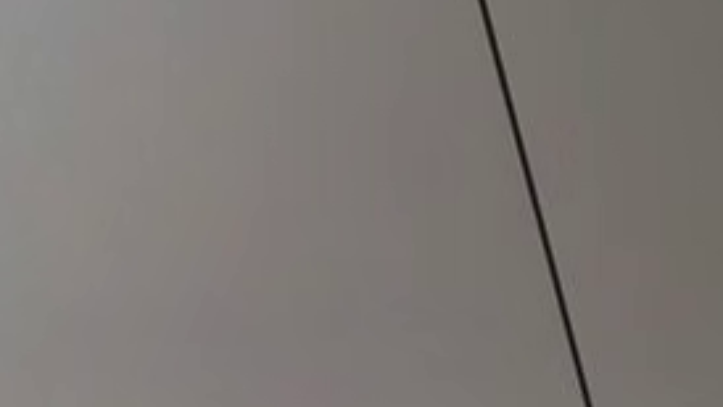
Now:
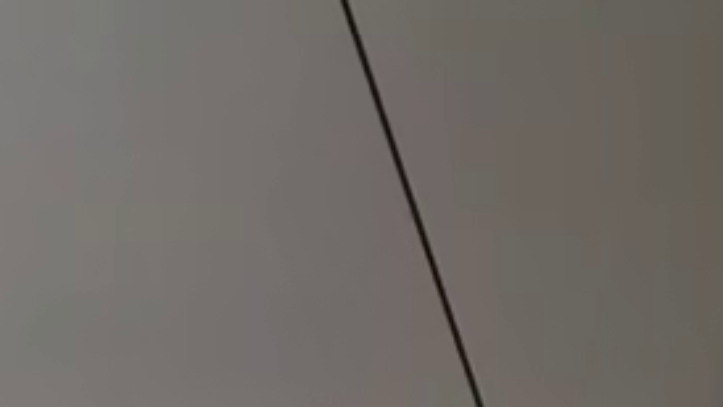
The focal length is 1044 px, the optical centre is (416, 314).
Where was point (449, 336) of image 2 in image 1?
[561, 337]
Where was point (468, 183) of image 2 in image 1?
[588, 184]
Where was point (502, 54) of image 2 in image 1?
[630, 54]
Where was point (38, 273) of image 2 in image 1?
[164, 252]
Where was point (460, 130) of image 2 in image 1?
[583, 130]
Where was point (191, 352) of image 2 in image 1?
[306, 339]
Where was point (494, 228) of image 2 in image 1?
[612, 230]
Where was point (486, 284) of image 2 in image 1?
[601, 286]
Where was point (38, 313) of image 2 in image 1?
[162, 291]
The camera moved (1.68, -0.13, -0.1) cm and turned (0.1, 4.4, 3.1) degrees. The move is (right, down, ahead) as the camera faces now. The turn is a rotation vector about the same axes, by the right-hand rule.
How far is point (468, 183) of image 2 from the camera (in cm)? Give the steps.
Same point in image 1: (588, 184)
Lens distortion: small
Corrected for the turn = (588, 184) rotated by (-0.1, -4.4, -3.1) degrees = (499, 180)
Parallax in x = 499 - 468 = 31 px
Pixels from centre = 499 - 416 = 83 px
Depth = (focal length * move right - pixels from centre * move ahead) / parallax = (1044 * 1.68 - 83 * (-0.1)) / 31 = (1753.92 - (-8.3)) / 31 = 1762.22 / 31 = 56.8 cm
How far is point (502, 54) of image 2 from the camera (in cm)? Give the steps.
Same point in image 1: (630, 54)
Lens distortion: small
Corrected for the turn = (630, 54) rotated by (-0.1, -4.4, -3.1) degrees = (533, 50)
Parallax in x = 533 - 502 = 31 px
Pixels from centre = 533 - 416 = 117 px
Depth = (focal length * move right - pixels from centre * move ahead) / parallax = (1044 * 1.68 - 117 * (-0.1)) / 31 = (1753.92 - (-11.7)) / 31 = 1765.62 / 31 = 57.0 cm
